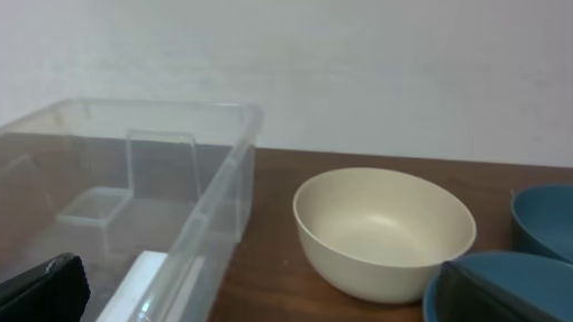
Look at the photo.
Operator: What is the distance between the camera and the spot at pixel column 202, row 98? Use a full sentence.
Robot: The distance between the lens and the spot at pixel column 202, row 98 is 61.7 centimeters.
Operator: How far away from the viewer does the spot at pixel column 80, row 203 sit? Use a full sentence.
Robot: Seen from the camera, the spot at pixel column 80, row 203 lies at a depth of 46.2 centimeters.
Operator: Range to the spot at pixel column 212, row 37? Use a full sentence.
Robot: From where the picture was taken, the spot at pixel column 212, row 37 is about 57.2 centimeters away.
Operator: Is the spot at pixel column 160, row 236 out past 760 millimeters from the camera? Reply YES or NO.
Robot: NO
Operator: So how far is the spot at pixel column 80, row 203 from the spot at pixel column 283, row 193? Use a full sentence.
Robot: Measured in 3D, the distance from the spot at pixel column 80, row 203 to the spot at pixel column 283, row 193 is 27.3 centimeters.
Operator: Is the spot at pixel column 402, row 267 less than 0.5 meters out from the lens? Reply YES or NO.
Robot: YES
